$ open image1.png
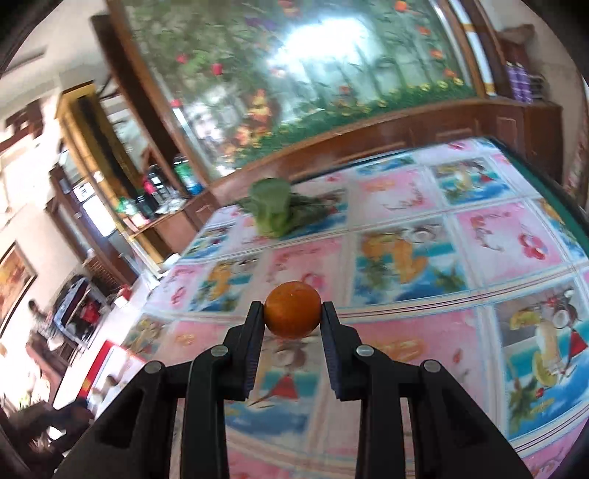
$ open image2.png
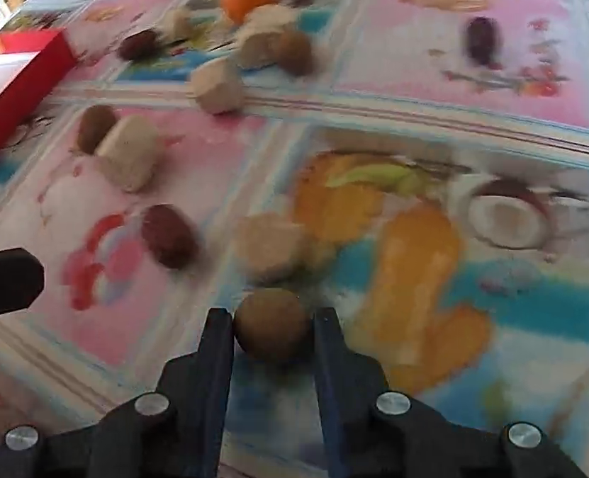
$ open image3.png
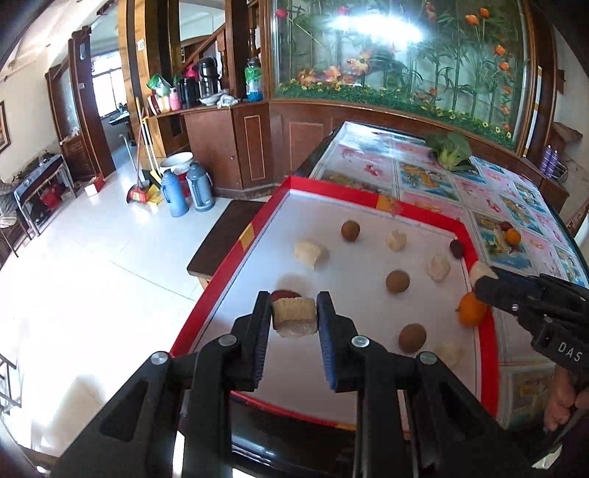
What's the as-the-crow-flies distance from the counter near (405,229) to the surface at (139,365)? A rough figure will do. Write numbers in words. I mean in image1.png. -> forty-six centimetres
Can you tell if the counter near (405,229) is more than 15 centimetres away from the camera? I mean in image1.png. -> yes
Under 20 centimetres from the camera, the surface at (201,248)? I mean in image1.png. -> no
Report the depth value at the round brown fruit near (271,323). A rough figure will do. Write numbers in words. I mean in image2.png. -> twelve centimetres
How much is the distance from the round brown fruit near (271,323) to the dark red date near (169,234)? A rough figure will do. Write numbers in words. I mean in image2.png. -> five centimetres
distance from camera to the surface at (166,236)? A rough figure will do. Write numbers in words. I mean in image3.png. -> one hundred forty centimetres
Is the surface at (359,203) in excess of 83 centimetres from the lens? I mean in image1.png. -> no
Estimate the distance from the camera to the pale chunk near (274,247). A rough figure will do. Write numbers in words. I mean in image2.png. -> fourteen centimetres
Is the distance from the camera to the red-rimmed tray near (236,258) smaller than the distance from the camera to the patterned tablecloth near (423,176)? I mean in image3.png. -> yes
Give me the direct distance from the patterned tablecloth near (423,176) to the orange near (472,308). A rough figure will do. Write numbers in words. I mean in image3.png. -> thirty-four centimetres
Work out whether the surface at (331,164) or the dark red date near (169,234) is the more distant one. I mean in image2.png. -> the surface at (331,164)
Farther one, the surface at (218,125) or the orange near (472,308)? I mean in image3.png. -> the surface at (218,125)
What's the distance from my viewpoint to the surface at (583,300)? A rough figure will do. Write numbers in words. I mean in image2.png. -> twelve centimetres
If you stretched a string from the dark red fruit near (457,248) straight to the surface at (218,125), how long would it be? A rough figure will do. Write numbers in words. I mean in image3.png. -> one hundred forty-six centimetres
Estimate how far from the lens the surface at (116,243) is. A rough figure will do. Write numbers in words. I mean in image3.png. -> one hundred thirty-five centimetres
